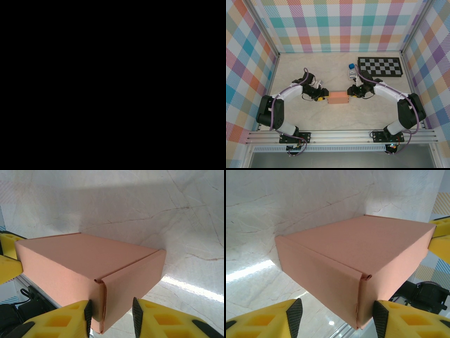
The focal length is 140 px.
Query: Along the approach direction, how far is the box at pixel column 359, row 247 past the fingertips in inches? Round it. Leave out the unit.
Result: 1
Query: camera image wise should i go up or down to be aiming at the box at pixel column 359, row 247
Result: up
